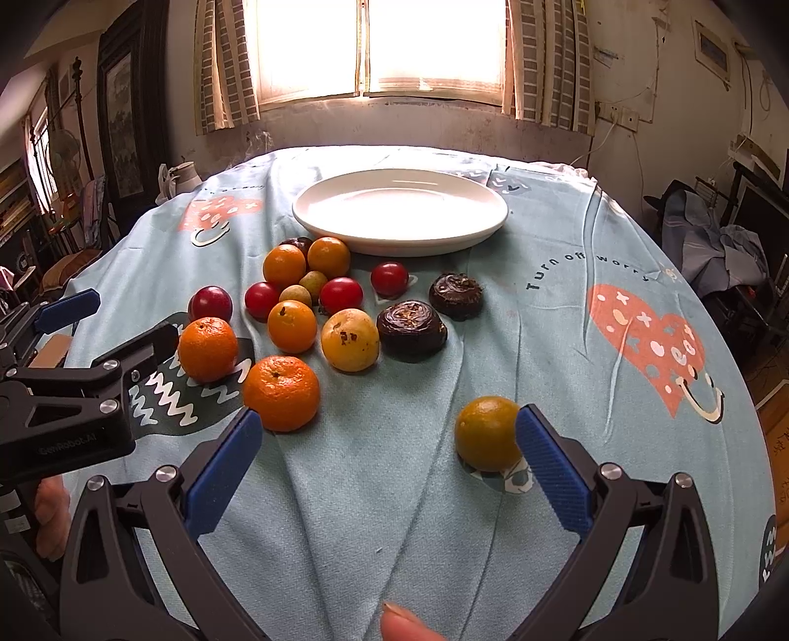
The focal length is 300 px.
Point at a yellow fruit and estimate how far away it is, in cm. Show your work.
Position in the image: (349, 337)
Opposite edges: (350, 308), (350, 372)
Size in the image = 372 - 308 = 64 px
True size ≈ 3.9 cm
Depth = focal length · true size / size in the image = 300 · 3.9 / 64 = 18.3 cm
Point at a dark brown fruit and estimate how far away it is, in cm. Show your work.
Position in the image: (456, 295)
Opposite edges: (433, 283), (481, 308)
Size in the image = √((481 - 433)² + (308 - 283)²) = 54 px
True size ≈ 4.2 cm
Depth = focal length · true size / size in the image = 300 · 4.2 / 54 = 23.3 cm
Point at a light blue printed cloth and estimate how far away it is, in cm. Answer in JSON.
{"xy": [354, 510], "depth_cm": 12.2}
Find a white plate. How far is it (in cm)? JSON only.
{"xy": [384, 212], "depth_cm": 36.3}
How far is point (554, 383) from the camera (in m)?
0.173
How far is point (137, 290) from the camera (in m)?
0.266
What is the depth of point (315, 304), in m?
0.237
